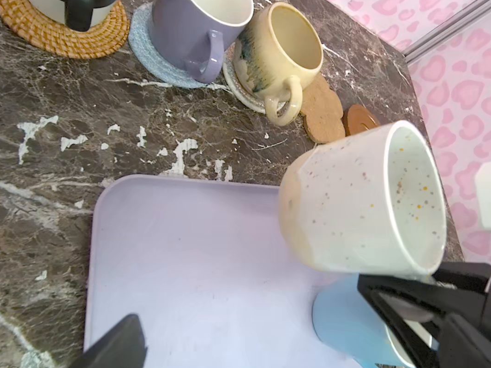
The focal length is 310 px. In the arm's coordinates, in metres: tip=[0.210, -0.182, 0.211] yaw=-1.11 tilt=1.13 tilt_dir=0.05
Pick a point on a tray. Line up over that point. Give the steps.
Tray: pixel (193, 262)
Where the gripper would land: (106, 341)
Error right in the image ≈ 0.057 m
Error up in the image ≈ 0.059 m
Image right, in the arm's axes = (cos(yaw), sin(yaw)) = (cos(-1.11), sin(-1.11)) = (0.445, -0.896)
Image up, in the arm's axes = (-sin(yaw), cos(yaw)) = (0.896, 0.445)
Move = error right · image right + error up · image up = 0.057 · (0.445, -0.896) + 0.059 · (0.896, 0.445) = (0.078, -0.025) m
Target = tip + move = (0.210, -0.182) + (0.078, -0.025) = (0.288, -0.207) m
Length of the move = √(0.078² + (-0.025)²) = 0.082 m
Lined up before moving (within 0.02 m)? 0.082 ≥ 0.02, so no
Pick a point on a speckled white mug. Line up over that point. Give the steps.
Speckled white mug: pixel (361, 209)
Where the gripper would land: (106, 341)
Error right in the image ≈ 0.072 m
Error up in the image ≈ 0.059 m
Image right, in the arm's axes = (cos(yaw), sin(yaw)) = (cos(-1.11), sin(-1.11)) = (0.445, -0.896)
Image up, in the arm's axes = (-sin(yaw), cos(yaw)) = (0.896, 0.445)
Move = error right · image right + error up · image up = 0.072 · (0.445, -0.896) + 0.059 · (0.896, 0.445) = (0.085, -0.038) m
Target = tip + move = (0.210, -0.182) + (0.085, -0.038) = (0.295, -0.220) m
Length of the move = √(0.085² + (-0.038)²) = 0.093 m
Lined up before moving (within 0.02 m)? 0.093 ≥ 0.02, so no
